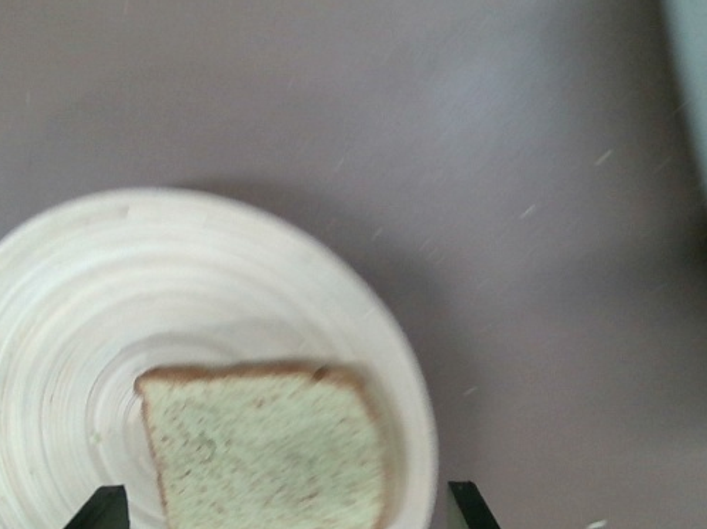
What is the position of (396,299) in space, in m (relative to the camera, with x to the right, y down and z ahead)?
(0.025, 0.021, 0.321)

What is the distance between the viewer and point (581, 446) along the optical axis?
321 mm

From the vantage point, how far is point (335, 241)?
32.0 centimetres

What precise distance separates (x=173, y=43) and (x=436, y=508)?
31.8 centimetres

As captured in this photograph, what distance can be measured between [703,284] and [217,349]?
10.75 inches

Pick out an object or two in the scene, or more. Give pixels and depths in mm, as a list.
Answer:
- bread [266, 457]: 303 mm
- plate [66, 351]: 323 mm

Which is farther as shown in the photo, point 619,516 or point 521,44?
point 619,516

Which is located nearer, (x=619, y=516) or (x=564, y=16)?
(x=564, y=16)

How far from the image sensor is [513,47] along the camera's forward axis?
301 millimetres

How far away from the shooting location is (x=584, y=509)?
0.325 meters

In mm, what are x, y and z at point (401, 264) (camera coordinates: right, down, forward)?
(27, 0, 318)

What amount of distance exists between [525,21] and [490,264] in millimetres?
129

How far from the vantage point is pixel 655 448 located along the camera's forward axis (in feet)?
1.043

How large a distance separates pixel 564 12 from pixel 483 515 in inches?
10.52

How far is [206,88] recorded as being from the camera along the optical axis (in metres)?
0.315

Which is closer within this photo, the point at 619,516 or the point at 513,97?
the point at 513,97

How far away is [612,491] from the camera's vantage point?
0.323m

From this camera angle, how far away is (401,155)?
0.311m
